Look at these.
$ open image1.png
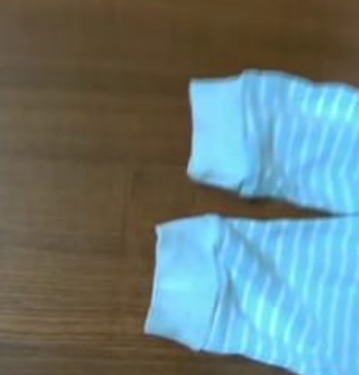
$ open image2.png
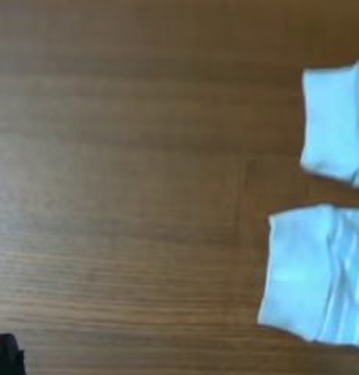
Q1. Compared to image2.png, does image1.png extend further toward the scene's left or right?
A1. right

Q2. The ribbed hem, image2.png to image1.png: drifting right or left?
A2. left

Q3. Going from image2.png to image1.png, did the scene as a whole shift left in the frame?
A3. yes

